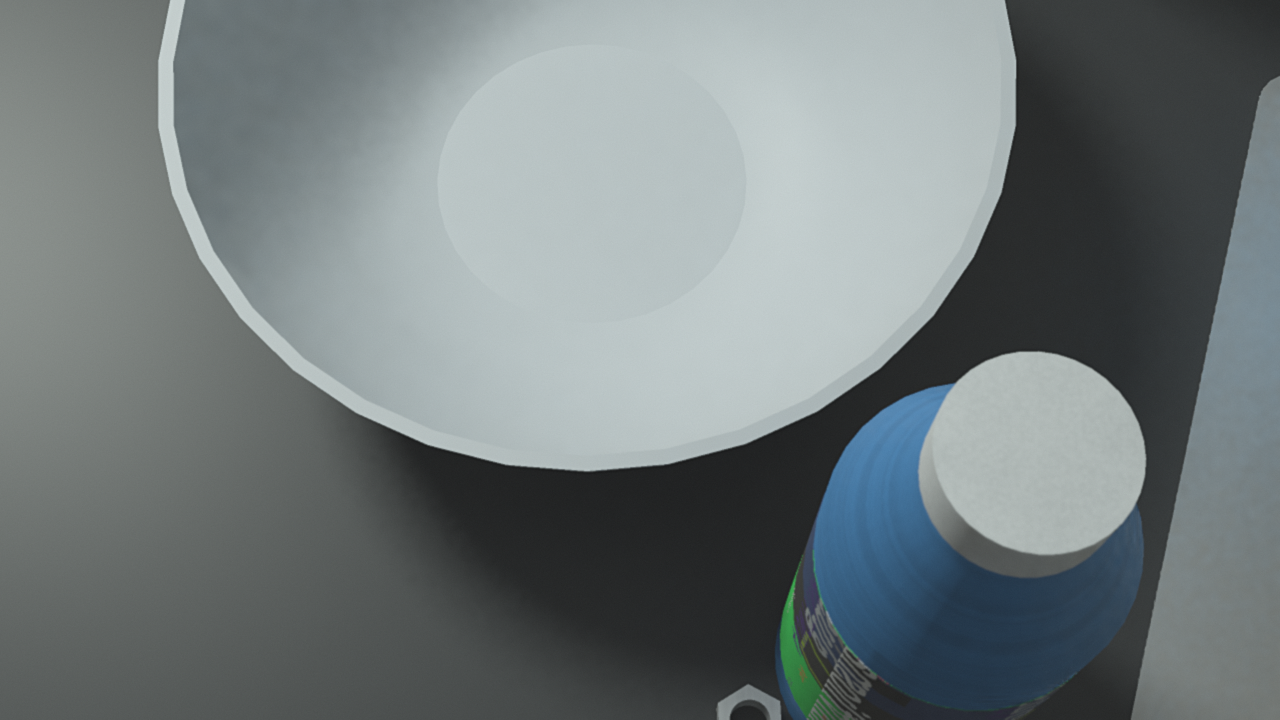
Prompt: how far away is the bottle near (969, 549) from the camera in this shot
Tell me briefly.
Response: The bottle near (969, 549) sits about 0.266 m away.

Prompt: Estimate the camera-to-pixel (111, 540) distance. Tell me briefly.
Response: Roughly 0.404 m from the viewpoint.

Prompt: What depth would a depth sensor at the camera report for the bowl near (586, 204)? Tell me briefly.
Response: That's 0.429 m.

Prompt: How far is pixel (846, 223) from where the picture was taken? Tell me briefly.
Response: The camera is 0.415 m from pixel (846, 223).

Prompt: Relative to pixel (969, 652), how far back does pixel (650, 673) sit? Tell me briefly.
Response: Pixel (650, 673) is 0.107 m farther back.

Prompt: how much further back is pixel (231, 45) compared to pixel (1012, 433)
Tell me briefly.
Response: 0.137 m farther.

